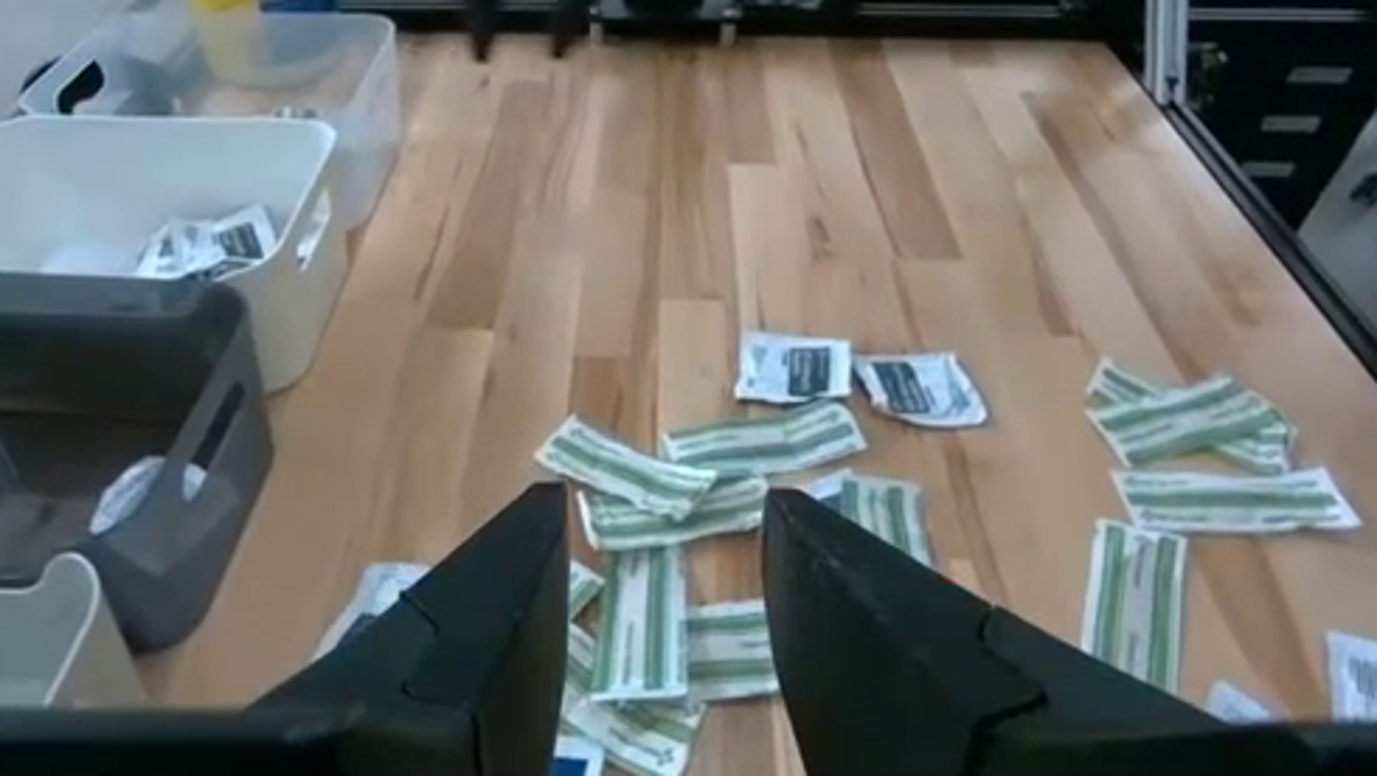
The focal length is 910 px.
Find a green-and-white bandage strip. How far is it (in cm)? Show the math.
Location: (1249, 504)
Edges: (1125, 504), (1345, 500)
Size in the image = √((1345 − 1125)² + (504 − 500)²) = 220 px
Actual size ≈ 9.2 cm
Depth = focal length × actual size ÷ size in the image = 910 × 9.2 ÷ 220 = 38.1 cm
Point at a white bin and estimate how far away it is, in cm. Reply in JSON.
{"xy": [49, 203], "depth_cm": 51.8}
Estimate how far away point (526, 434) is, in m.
0.43
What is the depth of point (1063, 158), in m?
0.60
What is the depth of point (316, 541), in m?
0.39
